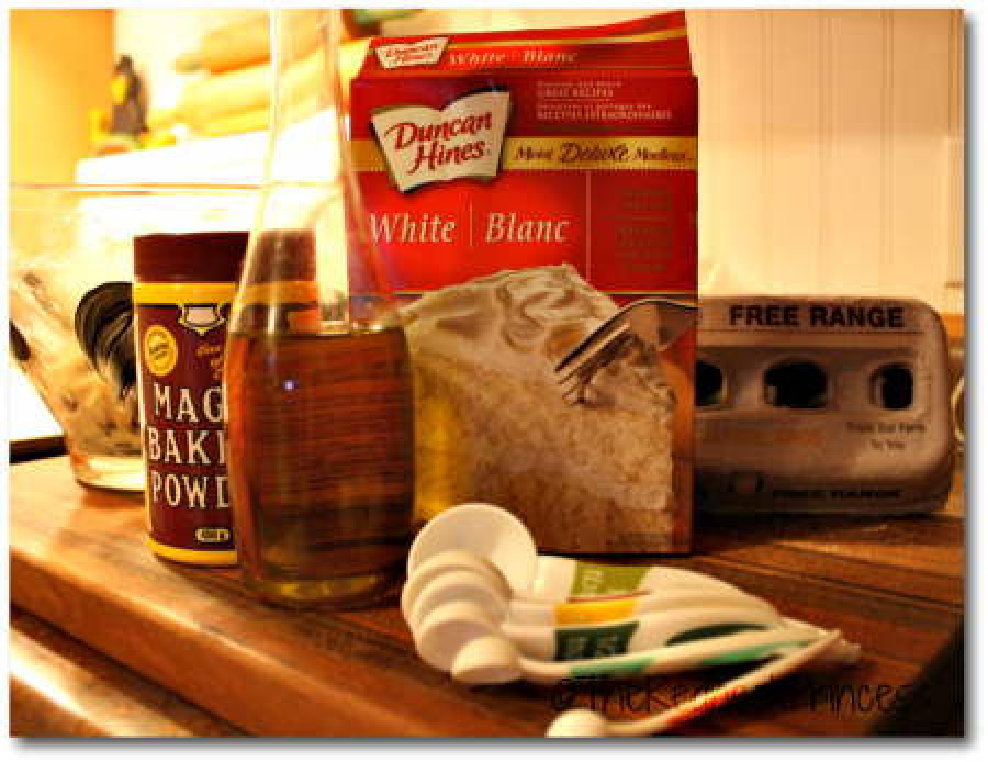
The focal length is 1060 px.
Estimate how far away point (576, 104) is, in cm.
41.1
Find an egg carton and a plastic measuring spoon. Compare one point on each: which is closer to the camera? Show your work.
Egg carton: at (822, 407), depth ~ 48.2 cm
Plastic measuring spoon: at (648, 662), depth ~ 31.1 cm
Comparison: 31.1 < 48.2
Closer to the camera: plastic measuring spoon
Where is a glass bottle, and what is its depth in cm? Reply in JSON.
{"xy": [317, 356], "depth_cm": 36.5}
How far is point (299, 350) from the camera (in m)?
0.364
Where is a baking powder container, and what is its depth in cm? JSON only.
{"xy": [187, 389], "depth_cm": 40.1}
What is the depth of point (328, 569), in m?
0.373
